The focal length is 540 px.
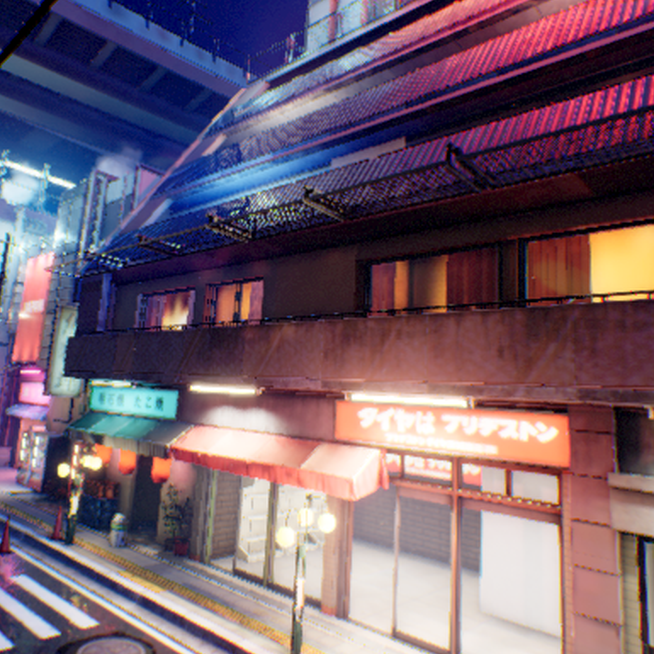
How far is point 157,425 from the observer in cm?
1369

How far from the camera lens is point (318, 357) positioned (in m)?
9.83

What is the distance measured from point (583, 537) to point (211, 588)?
7.21 metres

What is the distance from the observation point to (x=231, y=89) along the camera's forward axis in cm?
3672

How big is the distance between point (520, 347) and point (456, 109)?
6.61m

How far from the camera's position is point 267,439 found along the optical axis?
11473 millimetres

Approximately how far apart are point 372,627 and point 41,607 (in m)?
6.14

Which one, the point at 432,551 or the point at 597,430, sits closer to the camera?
the point at 597,430

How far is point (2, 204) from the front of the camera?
24639 mm

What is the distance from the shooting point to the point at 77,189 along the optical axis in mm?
22337

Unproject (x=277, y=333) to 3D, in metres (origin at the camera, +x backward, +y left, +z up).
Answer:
(-10.51, 1.01, -0.11)

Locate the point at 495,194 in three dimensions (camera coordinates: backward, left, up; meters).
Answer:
(-8.76, -2.53, 2.07)

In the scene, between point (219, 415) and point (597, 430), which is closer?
point (597, 430)

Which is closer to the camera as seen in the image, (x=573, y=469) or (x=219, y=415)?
(x=573, y=469)

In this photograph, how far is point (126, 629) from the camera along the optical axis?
9.34m

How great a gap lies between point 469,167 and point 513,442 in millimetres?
4111

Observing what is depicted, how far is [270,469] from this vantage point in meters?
10.5

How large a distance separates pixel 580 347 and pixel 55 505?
16.8 meters

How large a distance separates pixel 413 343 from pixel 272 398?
4.16m

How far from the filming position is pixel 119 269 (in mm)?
14448

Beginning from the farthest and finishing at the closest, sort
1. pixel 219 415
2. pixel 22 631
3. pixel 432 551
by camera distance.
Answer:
1. pixel 432 551
2. pixel 219 415
3. pixel 22 631

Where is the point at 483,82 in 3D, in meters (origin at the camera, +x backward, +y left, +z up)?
(-11.17, -3.03, 4.91)

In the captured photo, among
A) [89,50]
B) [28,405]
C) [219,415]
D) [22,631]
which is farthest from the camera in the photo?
[89,50]
